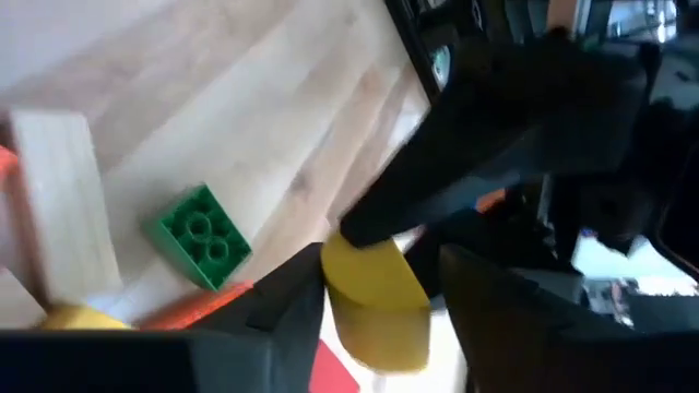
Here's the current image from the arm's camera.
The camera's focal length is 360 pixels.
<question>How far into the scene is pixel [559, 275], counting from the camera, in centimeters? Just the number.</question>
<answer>12.4</answer>
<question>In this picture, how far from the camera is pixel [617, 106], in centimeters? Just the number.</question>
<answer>8.9</answer>
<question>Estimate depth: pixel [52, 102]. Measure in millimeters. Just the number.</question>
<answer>151</answer>
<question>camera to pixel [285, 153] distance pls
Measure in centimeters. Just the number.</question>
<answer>26.4</answer>
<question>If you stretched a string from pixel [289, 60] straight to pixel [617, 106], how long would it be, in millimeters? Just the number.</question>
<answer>242</answer>
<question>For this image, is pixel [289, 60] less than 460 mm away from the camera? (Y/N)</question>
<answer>Y</answer>
